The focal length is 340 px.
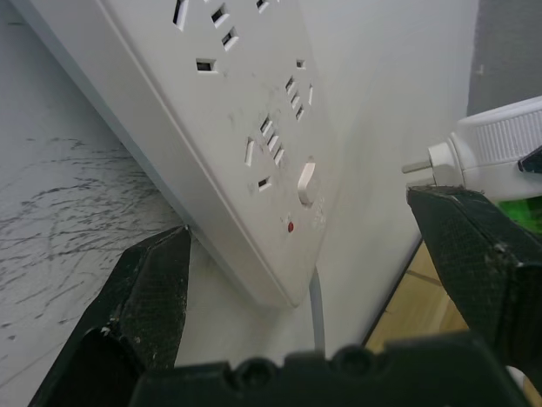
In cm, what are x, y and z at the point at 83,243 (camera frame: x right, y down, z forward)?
(-5.4, 1.1, 9.9)

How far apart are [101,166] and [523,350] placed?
109mm

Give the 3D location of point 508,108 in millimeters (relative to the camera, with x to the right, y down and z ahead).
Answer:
(104, -42, 149)

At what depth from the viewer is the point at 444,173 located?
169 mm

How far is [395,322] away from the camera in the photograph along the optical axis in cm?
38.4

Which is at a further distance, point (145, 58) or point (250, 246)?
point (250, 246)

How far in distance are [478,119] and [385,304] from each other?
32.4 centimetres

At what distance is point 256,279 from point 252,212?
0.093ft

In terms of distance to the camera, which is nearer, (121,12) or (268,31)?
(121,12)

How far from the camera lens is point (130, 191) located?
0.353ft

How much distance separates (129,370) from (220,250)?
0.160 feet

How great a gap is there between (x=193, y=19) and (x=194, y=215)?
0.167 ft

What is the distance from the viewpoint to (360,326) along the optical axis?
363 millimetres

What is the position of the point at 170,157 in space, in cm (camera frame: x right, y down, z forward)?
(-2.5, -1.1, 8.5)

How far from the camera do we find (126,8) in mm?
64

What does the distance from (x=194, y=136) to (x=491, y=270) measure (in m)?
0.07

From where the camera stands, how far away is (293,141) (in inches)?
4.91

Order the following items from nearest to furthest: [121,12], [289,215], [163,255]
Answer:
1. [121,12]
2. [163,255]
3. [289,215]

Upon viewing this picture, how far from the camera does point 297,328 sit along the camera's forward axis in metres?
0.23

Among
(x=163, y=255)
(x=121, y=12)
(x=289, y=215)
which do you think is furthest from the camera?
(x=289, y=215)

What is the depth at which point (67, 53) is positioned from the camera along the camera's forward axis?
0.242ft

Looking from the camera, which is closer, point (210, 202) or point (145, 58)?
point (145, 58)

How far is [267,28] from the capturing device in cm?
10.8
